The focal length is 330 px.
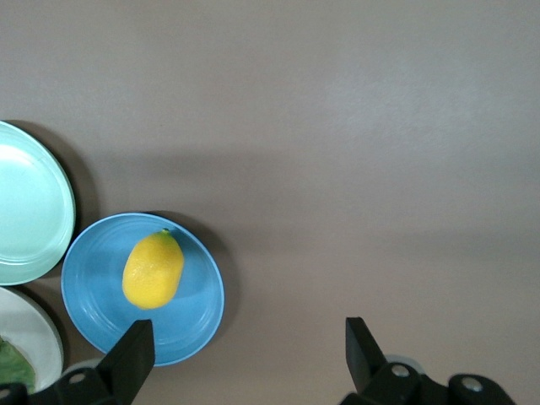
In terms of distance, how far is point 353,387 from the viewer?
16.84 inches

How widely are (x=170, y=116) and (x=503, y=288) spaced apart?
44.2 centimetres

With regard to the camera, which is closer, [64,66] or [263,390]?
[64,66]

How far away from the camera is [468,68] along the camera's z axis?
1.127ft

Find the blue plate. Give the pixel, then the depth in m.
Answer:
(196,308), 0.404 m

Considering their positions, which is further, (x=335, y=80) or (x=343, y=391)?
(x=343, y=391)

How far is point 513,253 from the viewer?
381 mm

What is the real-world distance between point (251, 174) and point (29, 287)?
1.080 ft

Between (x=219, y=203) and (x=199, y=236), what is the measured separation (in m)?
0.049

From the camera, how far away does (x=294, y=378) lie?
0.429m

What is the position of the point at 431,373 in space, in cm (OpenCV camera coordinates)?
(20.6, 21.9, 41.7)

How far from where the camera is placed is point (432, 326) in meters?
0.404

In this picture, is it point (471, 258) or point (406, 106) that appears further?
point (471, 258)

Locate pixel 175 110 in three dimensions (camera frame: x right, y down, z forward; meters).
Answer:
(-0.109, -0.105, 0.368)

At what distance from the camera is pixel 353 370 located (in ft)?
0.444

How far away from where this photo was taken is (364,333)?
13.1 centimetres

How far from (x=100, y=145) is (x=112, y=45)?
0.365 feet

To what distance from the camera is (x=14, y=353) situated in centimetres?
43.1
